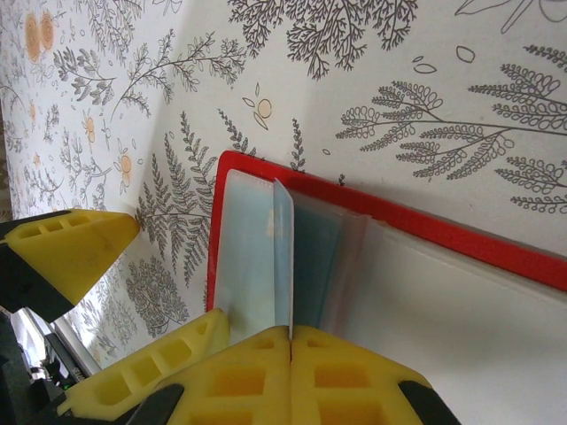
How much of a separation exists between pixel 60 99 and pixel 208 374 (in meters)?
0.298

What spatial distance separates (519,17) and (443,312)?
2.96 inches

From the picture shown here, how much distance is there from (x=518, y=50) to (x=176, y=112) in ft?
0.478

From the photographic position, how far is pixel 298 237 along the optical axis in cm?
12.0

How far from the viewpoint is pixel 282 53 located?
12.6 cm

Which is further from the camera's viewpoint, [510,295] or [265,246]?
[265,246]

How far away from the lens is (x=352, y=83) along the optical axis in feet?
0.359

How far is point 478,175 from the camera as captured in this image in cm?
9.0

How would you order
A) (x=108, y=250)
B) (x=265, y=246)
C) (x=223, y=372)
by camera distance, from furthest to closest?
(x=108, y=250) > (x=265, y=246) > (x=223, y=372)

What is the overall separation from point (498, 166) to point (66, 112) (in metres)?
0.304

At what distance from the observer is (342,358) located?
72 mm

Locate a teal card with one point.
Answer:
(282,257)

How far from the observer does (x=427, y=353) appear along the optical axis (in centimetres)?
9.9

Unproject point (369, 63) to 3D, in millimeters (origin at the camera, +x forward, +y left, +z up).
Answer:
(105, -26, 45)

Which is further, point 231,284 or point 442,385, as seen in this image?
point 231,284

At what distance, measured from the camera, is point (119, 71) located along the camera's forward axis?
0.209 meters

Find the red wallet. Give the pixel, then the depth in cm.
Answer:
[425,232], 9.8 cm

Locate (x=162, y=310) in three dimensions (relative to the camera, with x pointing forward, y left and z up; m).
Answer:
(0.215, 0.077, -0.061)

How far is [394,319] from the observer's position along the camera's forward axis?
105mm
